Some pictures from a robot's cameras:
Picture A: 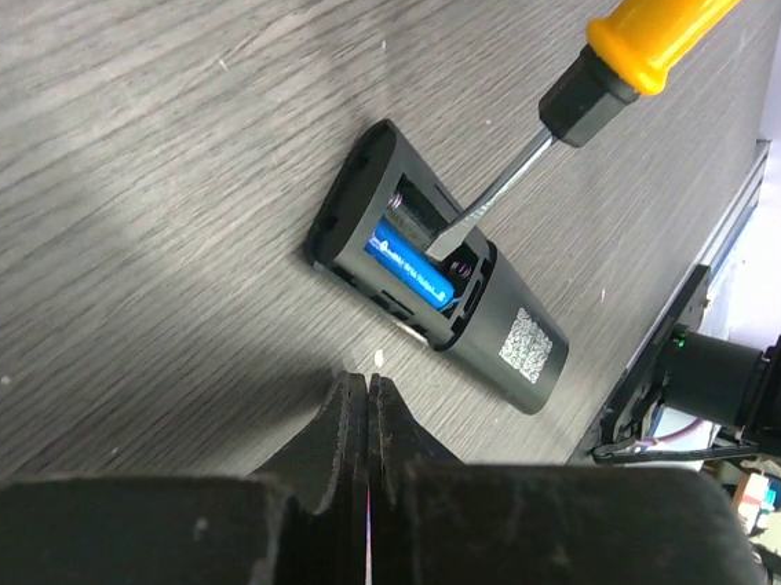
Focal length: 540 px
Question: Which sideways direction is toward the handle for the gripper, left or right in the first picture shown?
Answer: Right.

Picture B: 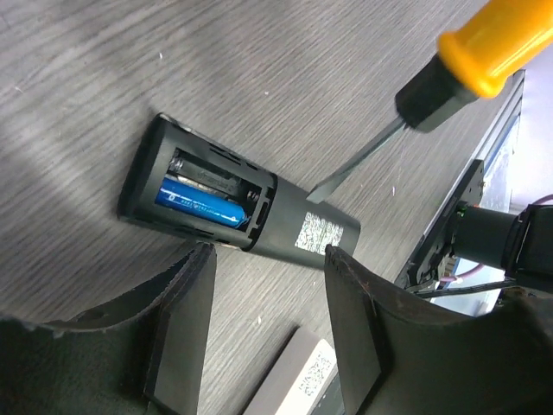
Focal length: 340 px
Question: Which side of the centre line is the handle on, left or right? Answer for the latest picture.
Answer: Right.

